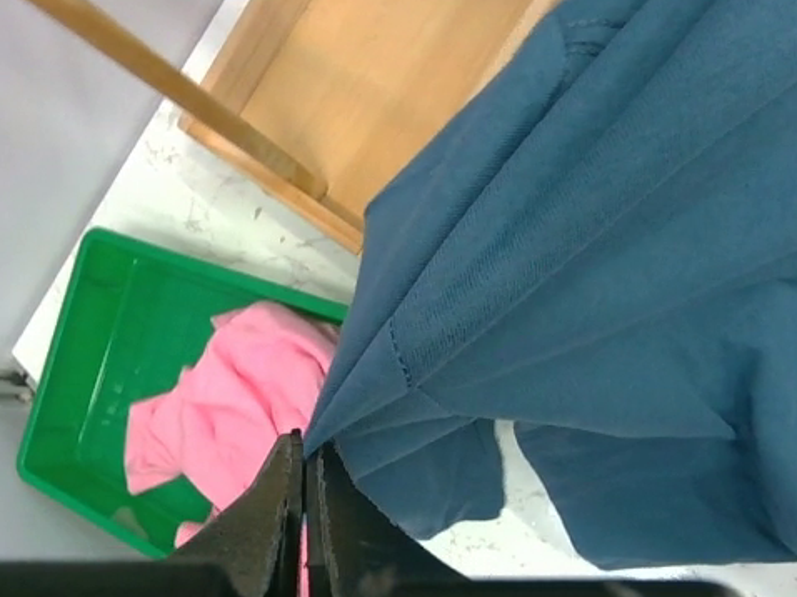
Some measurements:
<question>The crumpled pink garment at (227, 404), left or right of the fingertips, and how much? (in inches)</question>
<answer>Left 2.7 in.</answer>
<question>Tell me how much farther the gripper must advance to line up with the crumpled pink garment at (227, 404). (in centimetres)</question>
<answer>About 23.6 cm.</answer>
